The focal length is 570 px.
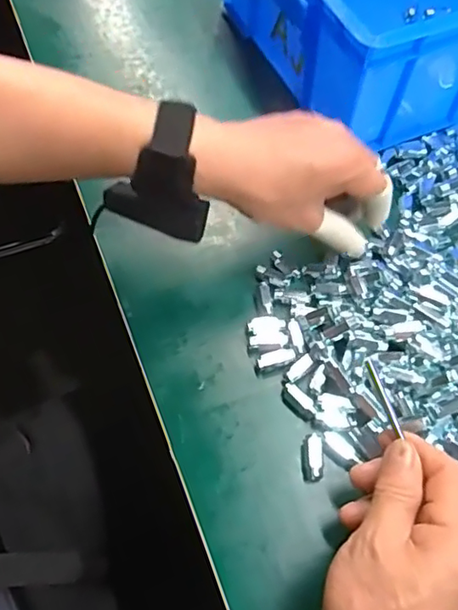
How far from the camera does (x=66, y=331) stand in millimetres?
1263

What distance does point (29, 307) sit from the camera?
4.177 ft

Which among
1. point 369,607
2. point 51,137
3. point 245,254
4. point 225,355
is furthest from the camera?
point 245,254

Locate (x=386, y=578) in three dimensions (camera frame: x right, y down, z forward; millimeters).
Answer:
(76, 131, 276)

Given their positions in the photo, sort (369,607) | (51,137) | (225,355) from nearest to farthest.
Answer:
(369,607) → (51,137) → (225,355)

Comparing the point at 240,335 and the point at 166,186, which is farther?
the point at 240,335

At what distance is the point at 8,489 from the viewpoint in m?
0.497

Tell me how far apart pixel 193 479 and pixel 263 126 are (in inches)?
9.20

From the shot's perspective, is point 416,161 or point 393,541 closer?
point 393,541

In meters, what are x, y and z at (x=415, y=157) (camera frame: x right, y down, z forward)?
(0.165, -0.131, 0.495)

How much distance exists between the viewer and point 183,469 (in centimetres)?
37.3

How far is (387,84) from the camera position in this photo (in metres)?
0.441

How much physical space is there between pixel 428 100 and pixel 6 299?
104.9cm

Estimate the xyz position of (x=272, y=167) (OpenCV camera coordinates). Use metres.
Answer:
(0.027, -0.088, 0.356)

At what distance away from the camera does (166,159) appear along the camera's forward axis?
33.9 cm

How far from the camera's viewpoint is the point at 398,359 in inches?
15.03

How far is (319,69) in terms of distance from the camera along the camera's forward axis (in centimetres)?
47.7

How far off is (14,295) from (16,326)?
7.0cm

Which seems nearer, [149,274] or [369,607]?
[369,607]

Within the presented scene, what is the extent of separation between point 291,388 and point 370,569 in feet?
0.432

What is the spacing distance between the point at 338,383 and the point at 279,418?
47mm

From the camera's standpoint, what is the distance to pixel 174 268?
0.449 metres

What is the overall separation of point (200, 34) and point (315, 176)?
0.974 ft
